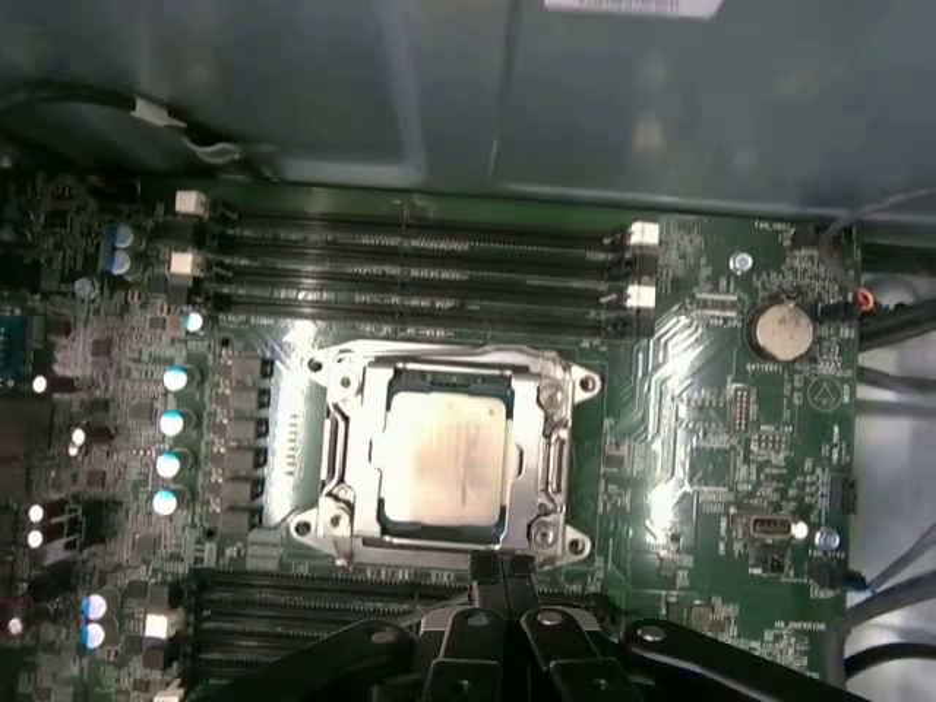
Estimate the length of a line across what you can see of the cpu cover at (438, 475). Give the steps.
Real span ~ 7.5 cm
Opposite edges: (435, 566), (444, 345)
Span in the image = sqrt((444 - 435)**2 + (566 - 345)**2) = 221 px
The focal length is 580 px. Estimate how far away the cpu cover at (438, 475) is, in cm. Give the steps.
Distance = focal length * real span / span in the image = 580 * 7.5 / 221 = 19.7 cm
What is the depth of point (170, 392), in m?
0.20
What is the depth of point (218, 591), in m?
0.19
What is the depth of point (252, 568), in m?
0.20
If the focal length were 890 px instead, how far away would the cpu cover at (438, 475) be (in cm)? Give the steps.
Distance = focal length * real span / span in the image = 890 * 7.5 / 221 = 30.2 cm
